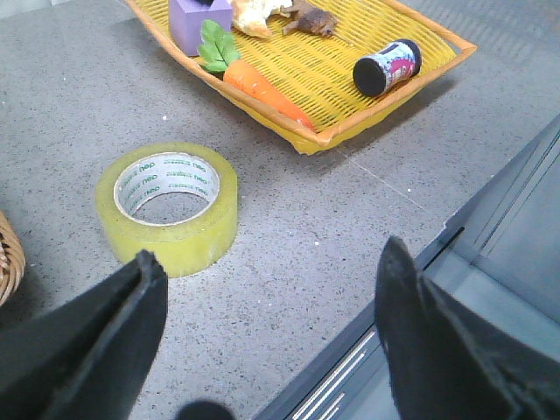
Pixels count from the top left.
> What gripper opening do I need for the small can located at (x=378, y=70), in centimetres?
4.0
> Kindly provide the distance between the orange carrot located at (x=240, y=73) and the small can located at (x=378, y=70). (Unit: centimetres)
15.6
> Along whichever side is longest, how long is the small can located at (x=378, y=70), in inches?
3.4
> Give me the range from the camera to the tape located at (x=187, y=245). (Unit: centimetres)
31.9
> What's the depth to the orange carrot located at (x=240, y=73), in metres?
0.472
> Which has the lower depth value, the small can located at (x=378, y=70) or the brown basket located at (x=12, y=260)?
brown basket
